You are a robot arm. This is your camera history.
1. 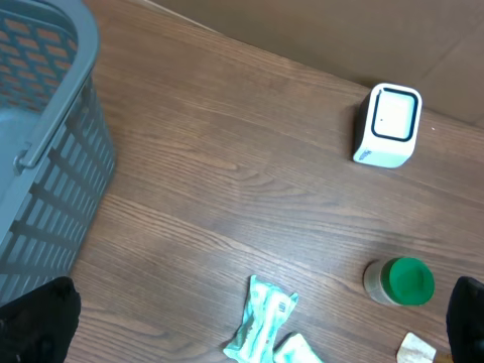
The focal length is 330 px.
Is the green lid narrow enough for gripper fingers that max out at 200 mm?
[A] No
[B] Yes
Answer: [B] Yes
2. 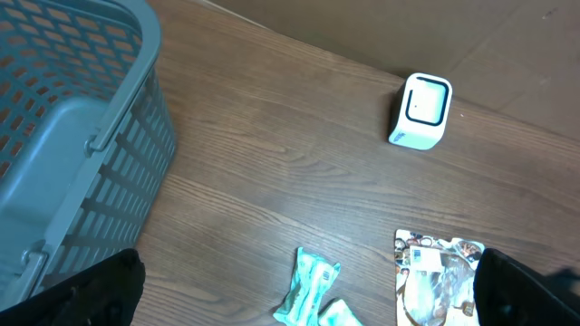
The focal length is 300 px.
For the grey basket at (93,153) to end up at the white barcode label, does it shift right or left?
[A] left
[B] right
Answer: [B] right
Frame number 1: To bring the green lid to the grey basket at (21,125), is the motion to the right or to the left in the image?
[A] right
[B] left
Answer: [B] left
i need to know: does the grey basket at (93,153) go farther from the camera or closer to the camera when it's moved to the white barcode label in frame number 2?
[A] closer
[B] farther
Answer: [B] farther
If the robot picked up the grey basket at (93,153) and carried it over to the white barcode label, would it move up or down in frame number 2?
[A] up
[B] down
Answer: [B] down
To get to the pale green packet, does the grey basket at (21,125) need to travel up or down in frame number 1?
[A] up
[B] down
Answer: [B] down
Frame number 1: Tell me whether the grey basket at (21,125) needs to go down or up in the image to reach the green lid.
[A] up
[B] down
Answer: [B] down
